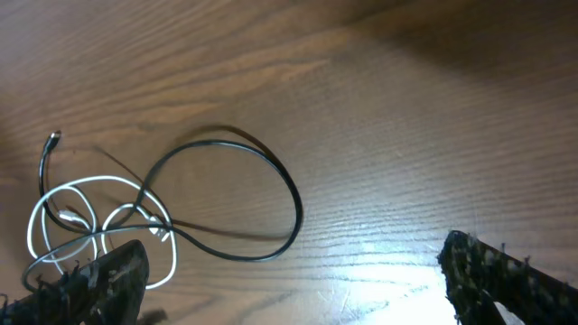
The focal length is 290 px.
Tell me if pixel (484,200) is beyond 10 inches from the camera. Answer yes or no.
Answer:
No
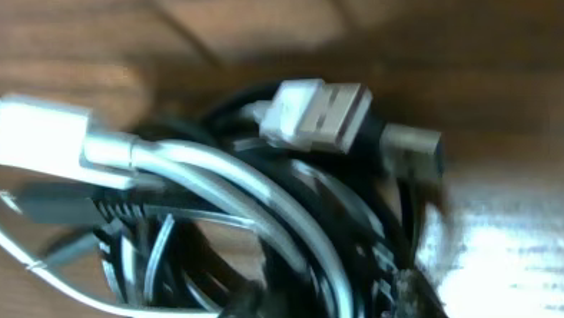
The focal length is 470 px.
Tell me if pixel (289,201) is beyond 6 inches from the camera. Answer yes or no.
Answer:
No
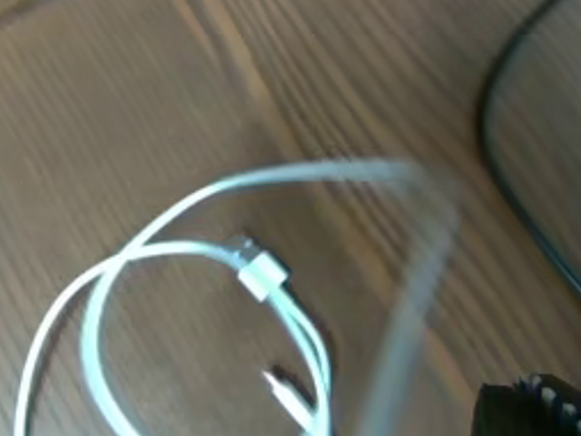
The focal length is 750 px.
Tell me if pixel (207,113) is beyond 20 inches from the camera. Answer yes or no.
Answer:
No
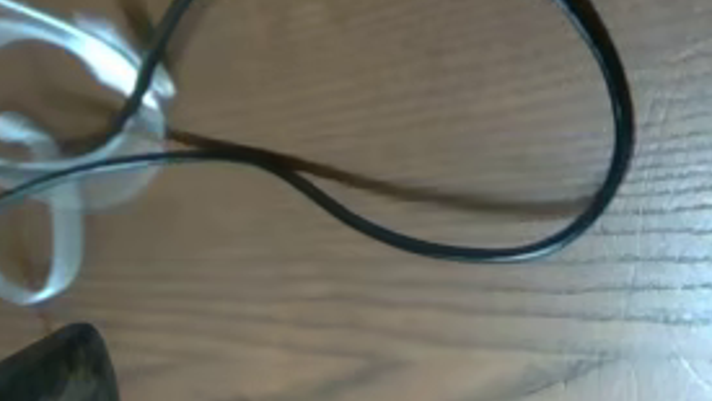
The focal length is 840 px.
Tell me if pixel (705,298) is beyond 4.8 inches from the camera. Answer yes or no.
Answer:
Yes
